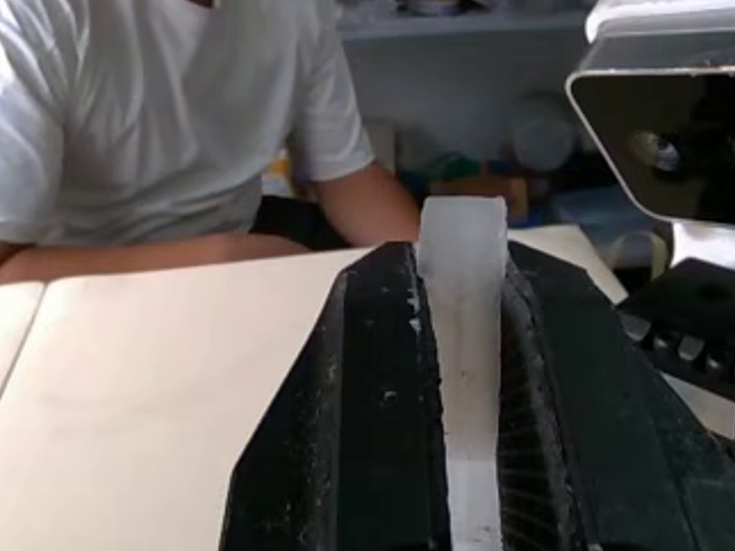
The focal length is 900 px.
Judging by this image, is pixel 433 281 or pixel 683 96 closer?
pixel 433 281

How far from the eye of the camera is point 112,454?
46.7 cm

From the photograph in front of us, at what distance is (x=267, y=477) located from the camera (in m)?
0.066

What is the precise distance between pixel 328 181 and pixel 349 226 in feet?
0.212

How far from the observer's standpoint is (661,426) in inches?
2.69

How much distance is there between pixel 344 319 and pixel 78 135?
83.9cm

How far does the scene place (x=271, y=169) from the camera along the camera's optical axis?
1.147 metres

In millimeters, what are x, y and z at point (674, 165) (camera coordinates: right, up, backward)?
(54, 20, -157)

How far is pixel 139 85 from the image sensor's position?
880 mm

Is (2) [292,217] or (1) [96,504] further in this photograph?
(2) [292,217]

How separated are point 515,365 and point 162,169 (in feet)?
2.950

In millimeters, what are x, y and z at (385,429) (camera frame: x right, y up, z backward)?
(1, -11, -66)

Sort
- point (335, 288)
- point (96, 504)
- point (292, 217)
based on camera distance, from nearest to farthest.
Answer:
point (335, 288), point (96, 504), point (292, 217)

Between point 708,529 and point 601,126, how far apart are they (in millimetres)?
109

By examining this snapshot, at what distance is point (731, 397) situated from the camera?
0.146 m

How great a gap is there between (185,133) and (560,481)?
0.914 metres

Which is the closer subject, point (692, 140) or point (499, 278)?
point (499, 278)

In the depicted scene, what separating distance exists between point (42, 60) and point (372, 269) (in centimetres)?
79.5

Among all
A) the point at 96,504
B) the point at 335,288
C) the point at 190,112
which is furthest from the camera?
the point at 190,112

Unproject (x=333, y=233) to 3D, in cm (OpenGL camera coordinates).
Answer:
(-4.3, 5.4, -114.9)

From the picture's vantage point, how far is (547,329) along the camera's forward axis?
0.078 m

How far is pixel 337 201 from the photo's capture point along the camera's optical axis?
1.136m

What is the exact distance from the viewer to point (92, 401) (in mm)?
507
